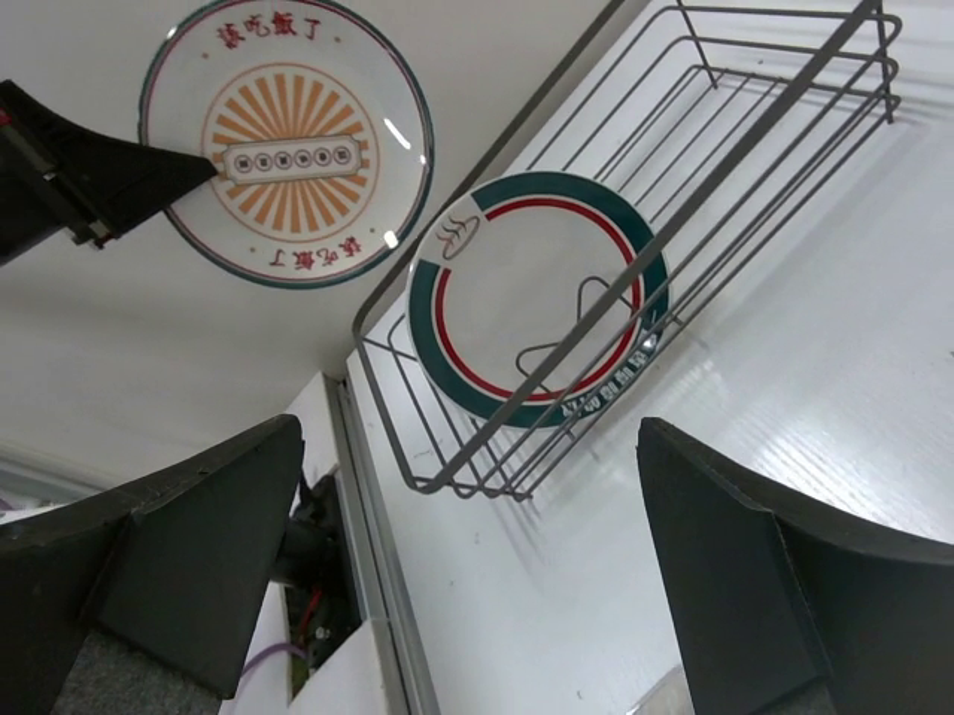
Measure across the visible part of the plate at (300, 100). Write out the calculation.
Physical size ≈ 19.4 cm
Edge pixels: (145, 143), (433, 143)
Apparent size = 433 - 145 = 288 px
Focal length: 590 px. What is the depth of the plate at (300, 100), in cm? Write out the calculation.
Distance from the camera = focal length · physical size / apparent size = 590 · 19.4 / 288 = 39.7 cm
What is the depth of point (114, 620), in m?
0.076
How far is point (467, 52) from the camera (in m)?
0.663
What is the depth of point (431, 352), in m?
0.401
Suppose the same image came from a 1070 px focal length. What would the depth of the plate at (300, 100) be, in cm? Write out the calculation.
Distance from the camera = focal length · physical size / apparent size = 1070 · 19.4 / 288 = 72.1 cm
